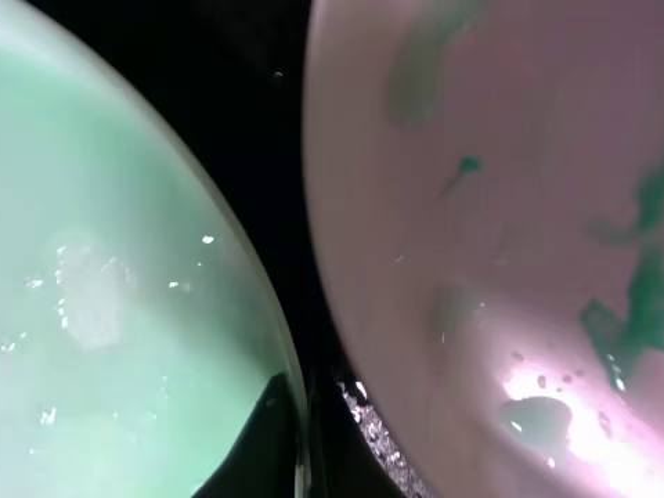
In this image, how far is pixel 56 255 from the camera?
96mm

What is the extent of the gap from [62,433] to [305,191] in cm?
9.1

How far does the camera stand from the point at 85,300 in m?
0.100

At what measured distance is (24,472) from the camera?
4.53 inches

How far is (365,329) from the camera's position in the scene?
3.72 inches

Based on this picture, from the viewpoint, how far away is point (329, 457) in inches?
2.57

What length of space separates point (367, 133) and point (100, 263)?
64 millimetres

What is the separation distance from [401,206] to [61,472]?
113 millimetres

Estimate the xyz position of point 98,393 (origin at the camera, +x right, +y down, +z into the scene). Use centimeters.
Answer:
(-5.9, 3.6, 10.8)

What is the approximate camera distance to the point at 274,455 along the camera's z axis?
62mm

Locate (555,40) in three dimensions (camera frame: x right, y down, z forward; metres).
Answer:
(0.037, -0.035, 0.077)

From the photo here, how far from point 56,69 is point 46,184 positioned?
0.024 m

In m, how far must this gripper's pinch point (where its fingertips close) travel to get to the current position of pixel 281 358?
0.011

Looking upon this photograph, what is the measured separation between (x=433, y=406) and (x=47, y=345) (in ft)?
0.302

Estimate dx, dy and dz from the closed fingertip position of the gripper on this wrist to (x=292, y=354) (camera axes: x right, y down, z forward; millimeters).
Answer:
(-1, -12, 2)

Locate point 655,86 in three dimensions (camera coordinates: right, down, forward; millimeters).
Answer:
(55, -28, 80)

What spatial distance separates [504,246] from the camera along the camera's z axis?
0.087m

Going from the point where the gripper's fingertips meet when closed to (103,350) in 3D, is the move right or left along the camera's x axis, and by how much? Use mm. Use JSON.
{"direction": "left", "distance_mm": 48}

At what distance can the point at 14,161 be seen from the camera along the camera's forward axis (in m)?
0.089

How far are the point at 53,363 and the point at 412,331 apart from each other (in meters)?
0.088

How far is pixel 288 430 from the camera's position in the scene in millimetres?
71

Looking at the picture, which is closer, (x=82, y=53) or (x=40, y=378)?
(x=82, y=53)
